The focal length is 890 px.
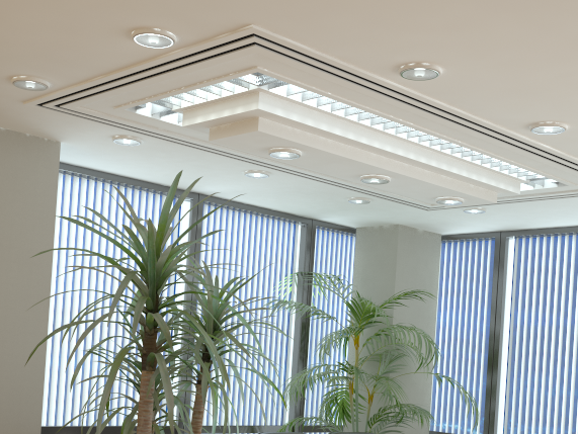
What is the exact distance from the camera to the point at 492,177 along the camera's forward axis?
715cm

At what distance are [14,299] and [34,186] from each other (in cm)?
87

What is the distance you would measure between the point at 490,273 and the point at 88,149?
5018mm

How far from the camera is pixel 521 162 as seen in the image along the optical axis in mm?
6784

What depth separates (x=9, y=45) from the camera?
4811 millimetres

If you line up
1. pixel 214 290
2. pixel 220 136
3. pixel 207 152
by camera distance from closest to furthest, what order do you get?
pixel 214 290 → pixel 220 136 → pixel 207 152

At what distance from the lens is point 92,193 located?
800 centimetres

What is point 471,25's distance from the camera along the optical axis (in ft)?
14.0

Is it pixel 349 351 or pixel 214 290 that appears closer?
pixel 214 290

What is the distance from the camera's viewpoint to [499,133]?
19.7 ft

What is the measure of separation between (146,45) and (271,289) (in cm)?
517

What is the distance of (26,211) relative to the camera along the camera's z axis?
667 centimetres

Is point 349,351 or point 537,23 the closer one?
point 537,23

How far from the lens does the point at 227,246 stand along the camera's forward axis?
9082mm

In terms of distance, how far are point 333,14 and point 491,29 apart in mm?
730

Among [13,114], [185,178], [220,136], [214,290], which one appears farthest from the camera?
[185,178]

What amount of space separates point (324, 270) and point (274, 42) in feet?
19.1

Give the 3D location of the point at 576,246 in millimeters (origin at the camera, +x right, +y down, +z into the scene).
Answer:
(2971, 321, 9494)

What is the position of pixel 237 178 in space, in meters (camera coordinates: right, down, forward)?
(-0.46, -0.33, 7.94)

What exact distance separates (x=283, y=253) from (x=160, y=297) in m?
6.84

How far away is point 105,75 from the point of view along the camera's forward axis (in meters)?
5.23

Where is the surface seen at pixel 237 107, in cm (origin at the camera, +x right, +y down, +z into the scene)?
(-32, -65, 552)

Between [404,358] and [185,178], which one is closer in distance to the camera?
[185,178]
